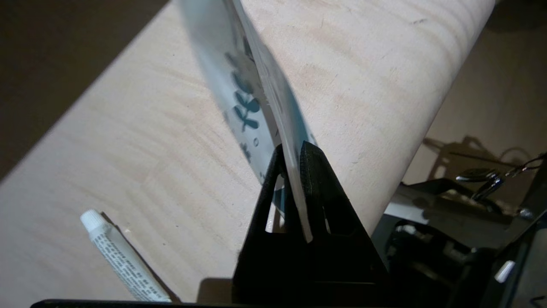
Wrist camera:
Which of these is closer to the viewer: point <225, 270> or point <102, 142>? -> Looking at point <225, 270> and point <102, 142>, the camera sits closer to point <225, 270>.
Estimate the distance that separates the small white tube located at <124, 260> and point <83, 46>. (in centimetres) -> The direct distance between the small white tube located at <124, 260> and point <83, 46> works out to 15.8 centimeters.
The small white tube located at <124, 260> — depth? (in centimetres) -> The depth at the small white tube located at <124, 260> is 14.1 centimeters.
I want to know how far point <83, 46> is from the camera. (in centimetres) -> Judging by eye, point <83, 46> is 20.0 centimeters from the camera.
Measure the straight-line distance from point <225, 270> to point <102, 142>. (in centimetres) -> Between point <225, 270> and point <102, 142>, the distance is 11.2 centimeters.
Of point <515, 293> and point <107, 241>, which sits deeper in the scene? -> Of point <515, 293> and point <107, 241>, the one sitting further away is point <515, 293>.
Where along the depth axis is point <388, 159>, counting from the camera? (in centimetres) -> Measured from the camera, point <388, 159> is 16.4 centimeters away.
